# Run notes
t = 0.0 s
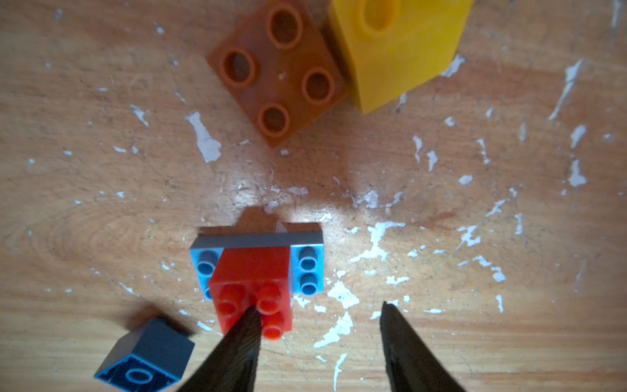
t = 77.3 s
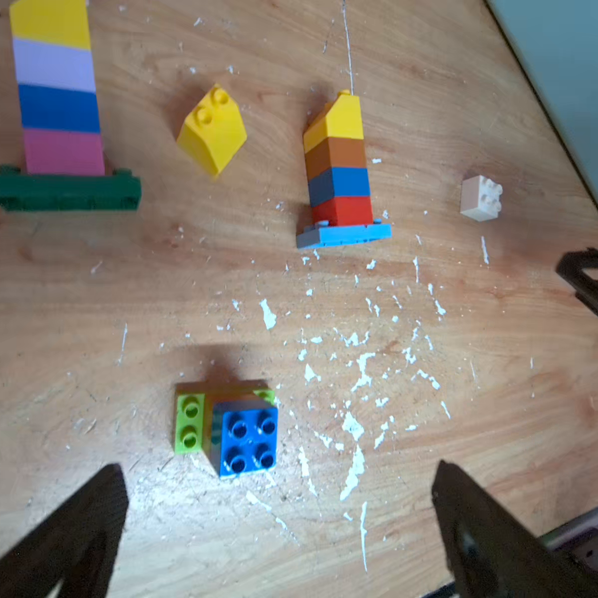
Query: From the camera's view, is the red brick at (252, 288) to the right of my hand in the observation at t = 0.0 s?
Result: nope
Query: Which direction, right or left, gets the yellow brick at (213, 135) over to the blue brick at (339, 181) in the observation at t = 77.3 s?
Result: right
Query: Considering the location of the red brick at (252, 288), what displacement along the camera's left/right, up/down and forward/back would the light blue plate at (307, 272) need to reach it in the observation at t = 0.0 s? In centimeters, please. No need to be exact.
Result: left: 2 cm, down: 0 cm, back: 2 cm
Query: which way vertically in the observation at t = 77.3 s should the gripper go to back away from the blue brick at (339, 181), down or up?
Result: down
